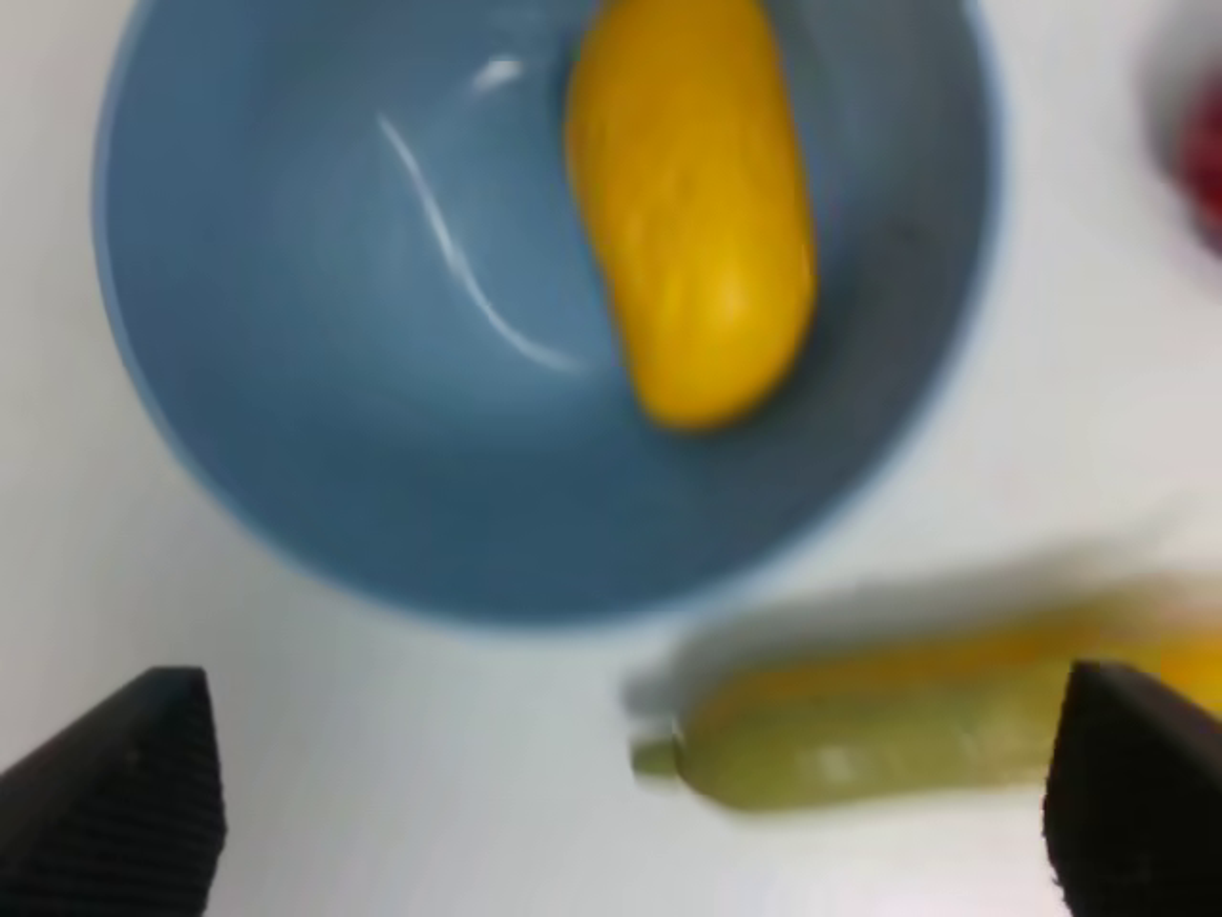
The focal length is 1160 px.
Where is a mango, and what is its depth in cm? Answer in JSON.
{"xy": [694, 201], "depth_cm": 27.5}
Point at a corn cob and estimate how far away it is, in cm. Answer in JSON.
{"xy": [936, 719], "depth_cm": 30.8}
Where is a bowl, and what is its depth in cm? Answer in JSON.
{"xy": [270, 381], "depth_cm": 30.4}
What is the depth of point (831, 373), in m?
0.28
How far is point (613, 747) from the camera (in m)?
0.35
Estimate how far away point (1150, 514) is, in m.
0.33
